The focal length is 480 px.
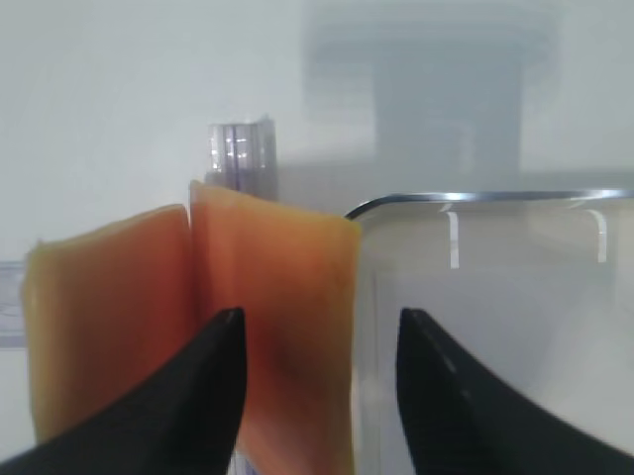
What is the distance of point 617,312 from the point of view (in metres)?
0.181

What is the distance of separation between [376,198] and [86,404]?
112 mm

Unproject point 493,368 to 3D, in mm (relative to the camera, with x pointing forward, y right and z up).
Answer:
(188, 68, -59)

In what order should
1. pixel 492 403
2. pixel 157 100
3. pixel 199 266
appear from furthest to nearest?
pixel 157 100 → pixel 199 266 → pixel 492 403

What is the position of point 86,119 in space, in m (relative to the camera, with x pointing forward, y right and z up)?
(0.174, -0.083, 0.035)

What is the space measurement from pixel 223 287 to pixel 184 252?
1.9 cm

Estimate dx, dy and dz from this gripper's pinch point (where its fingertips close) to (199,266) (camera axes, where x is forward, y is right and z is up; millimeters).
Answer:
(30, -38, 12)

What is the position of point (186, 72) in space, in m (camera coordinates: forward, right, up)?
(0.170, -0.046, 0.050)

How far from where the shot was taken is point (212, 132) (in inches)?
6.81

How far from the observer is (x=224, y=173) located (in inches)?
6.89

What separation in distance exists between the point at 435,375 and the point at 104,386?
6.7 centimetres

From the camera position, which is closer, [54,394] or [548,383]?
[54,394]

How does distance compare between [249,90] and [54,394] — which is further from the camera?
[249,90]

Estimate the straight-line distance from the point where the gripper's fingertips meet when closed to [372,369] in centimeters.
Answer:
7.9

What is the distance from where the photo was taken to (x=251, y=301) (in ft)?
0.425

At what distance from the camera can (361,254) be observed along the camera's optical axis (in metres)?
0.182

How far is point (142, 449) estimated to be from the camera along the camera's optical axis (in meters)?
0.063

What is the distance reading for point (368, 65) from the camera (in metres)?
0.167

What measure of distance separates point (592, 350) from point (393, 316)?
0.076 metres

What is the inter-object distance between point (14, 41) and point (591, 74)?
0.197m

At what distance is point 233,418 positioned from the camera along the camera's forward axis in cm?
10.6

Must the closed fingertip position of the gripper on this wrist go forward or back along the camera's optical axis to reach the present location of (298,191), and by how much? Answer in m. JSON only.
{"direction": "forward", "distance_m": 0.055}

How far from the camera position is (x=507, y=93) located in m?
0.166

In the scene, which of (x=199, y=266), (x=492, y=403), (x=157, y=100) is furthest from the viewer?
(x=157, y=100)

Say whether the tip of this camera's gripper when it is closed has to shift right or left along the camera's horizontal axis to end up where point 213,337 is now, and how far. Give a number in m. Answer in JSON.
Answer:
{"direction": "left", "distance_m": 0.022}

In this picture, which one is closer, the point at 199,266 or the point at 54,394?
the point at 54,394

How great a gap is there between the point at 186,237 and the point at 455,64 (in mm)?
106
